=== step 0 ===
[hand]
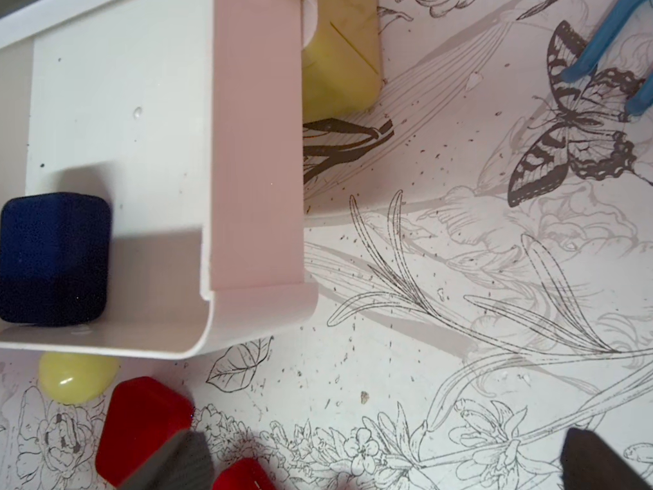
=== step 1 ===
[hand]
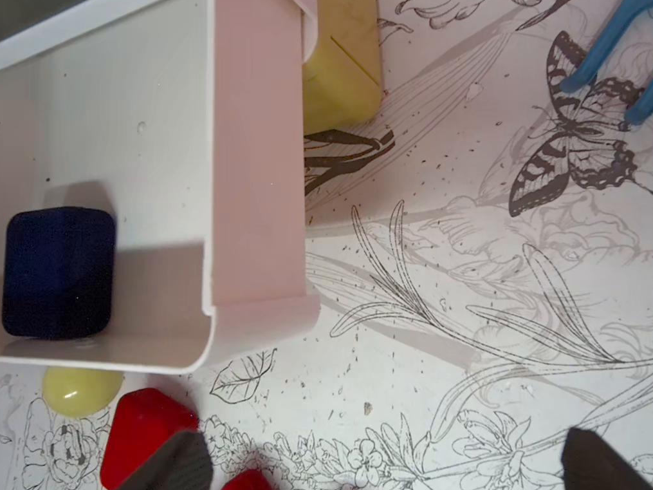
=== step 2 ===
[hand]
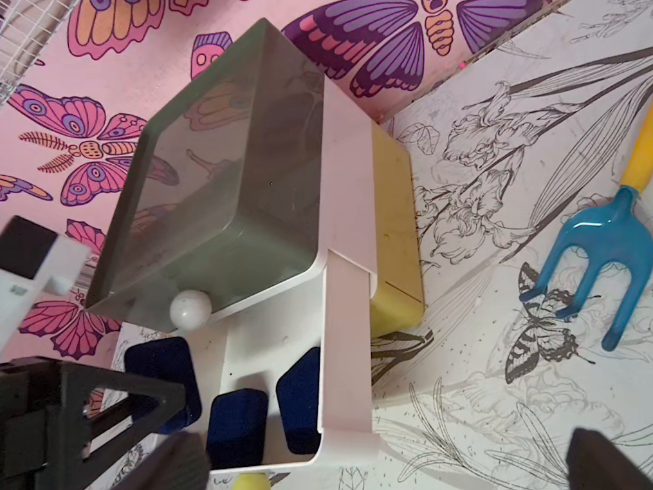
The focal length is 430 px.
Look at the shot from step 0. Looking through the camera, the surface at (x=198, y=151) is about 212 mm away.
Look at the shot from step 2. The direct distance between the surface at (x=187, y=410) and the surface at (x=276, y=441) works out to 95 mm.
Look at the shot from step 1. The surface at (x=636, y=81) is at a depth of 185 mm.
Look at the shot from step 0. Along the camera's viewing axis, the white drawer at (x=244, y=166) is 150 mm out.
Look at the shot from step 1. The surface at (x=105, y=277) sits 237 mm from the camera.
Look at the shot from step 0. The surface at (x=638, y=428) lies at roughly 181 mm from the camera.
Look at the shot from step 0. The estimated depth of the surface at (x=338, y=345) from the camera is 258 mm.
